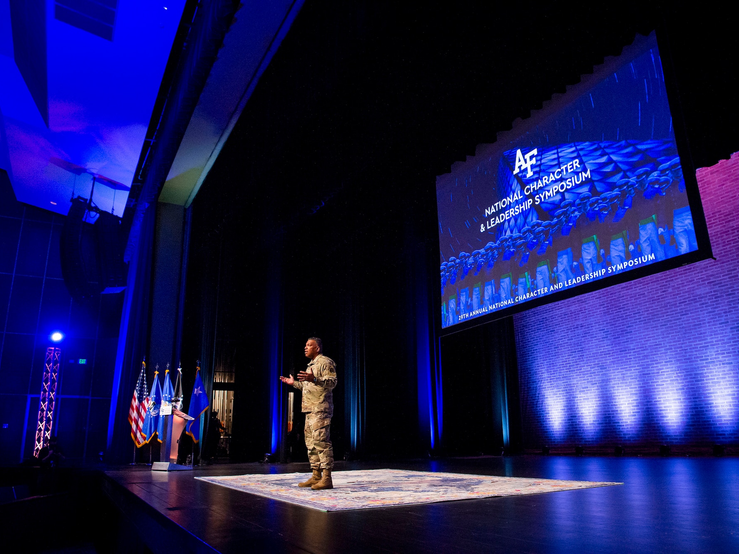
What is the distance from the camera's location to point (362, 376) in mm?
11799

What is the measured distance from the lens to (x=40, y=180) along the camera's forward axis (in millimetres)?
12870

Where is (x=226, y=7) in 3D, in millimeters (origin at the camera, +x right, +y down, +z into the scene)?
(-1524, -2882, 5650)

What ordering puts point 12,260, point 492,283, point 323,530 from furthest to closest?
1. point 12,260
2. point 492,283
3. point 323,530

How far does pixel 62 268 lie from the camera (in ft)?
40.6

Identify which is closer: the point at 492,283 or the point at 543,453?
the point at 492,283

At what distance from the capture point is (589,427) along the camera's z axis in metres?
9.76

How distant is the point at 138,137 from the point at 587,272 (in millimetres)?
8494

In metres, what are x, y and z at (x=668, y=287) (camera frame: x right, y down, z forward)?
(5.14, 0.18, 8.82)

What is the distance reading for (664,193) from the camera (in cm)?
512

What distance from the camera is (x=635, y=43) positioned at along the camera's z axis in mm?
5732

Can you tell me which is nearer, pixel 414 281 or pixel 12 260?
pixel 414 281

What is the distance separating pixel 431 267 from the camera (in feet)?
36.1

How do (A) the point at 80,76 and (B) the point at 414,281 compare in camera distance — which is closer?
(A) the point at 80,76

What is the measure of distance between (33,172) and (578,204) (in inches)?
487

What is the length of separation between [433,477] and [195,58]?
5.71 metres

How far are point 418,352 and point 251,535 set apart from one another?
8.74m

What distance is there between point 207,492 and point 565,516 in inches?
115

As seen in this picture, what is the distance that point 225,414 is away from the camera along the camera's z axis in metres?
13.1

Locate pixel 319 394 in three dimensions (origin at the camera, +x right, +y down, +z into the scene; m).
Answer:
(-0.39, 0.92, 4.09)

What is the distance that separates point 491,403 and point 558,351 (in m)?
1.86

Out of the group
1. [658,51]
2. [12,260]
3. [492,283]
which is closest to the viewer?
[658,51]

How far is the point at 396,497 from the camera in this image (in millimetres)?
3515
